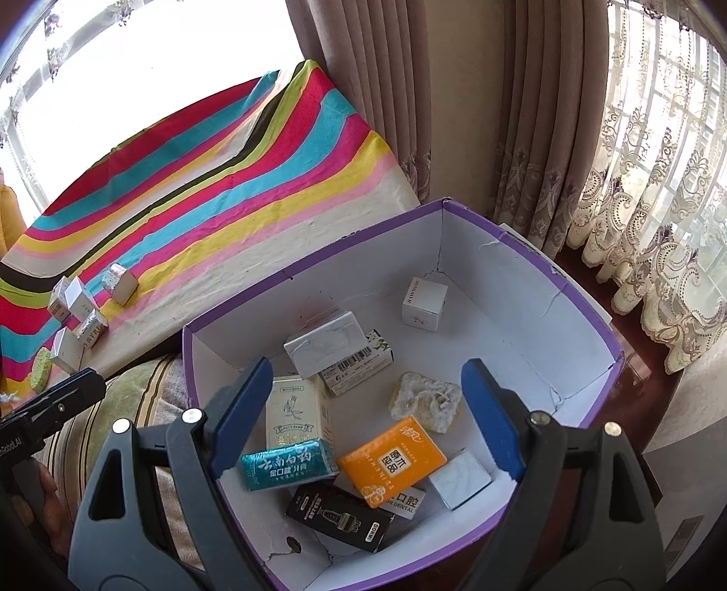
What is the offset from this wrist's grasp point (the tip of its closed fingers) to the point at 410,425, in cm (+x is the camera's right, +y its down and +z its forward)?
(3.3, 7.8, 7.3)

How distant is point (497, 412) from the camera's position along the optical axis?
0.246 feet

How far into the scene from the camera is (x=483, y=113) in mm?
676

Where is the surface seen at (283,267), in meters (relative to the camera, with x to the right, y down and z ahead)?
(-0.075, -0.013, 0.241)

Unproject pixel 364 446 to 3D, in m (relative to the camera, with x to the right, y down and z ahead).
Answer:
(-0.003, 0.130, 0.196)

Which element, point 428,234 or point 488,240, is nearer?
point 488,240

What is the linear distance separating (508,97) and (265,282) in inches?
34.02

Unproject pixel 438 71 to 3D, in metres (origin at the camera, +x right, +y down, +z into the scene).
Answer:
(0.168, -0.509, 0.515)

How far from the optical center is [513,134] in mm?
694

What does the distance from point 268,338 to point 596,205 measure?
3.239 feet

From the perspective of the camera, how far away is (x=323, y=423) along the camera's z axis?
21.4cm

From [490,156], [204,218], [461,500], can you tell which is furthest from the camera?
[490,156]

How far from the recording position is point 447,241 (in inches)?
12.15

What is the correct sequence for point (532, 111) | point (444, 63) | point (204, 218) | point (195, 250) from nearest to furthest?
point (195, 250)
point (204, 218)
point (444, 63)
point (532, 111)

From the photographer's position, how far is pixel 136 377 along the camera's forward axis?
6.99 inches

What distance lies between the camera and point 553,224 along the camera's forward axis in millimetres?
754

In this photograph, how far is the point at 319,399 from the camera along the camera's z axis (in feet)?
0.72

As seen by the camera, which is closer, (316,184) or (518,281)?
(518,281)

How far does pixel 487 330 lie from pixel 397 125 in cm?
49.7

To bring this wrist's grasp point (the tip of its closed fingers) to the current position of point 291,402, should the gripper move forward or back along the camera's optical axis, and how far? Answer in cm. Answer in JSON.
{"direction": "forward", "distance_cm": 9.0}

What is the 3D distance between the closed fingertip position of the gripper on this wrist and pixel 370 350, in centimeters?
14.4

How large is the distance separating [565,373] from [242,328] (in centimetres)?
31.8

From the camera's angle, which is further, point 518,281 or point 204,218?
point 204,218

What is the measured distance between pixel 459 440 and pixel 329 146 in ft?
1.29

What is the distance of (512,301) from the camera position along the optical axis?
10.21 inches

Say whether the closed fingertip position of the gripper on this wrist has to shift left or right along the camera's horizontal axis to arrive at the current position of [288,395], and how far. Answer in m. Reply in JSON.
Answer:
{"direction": "left", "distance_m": 0.071}

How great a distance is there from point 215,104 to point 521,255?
72.6cm
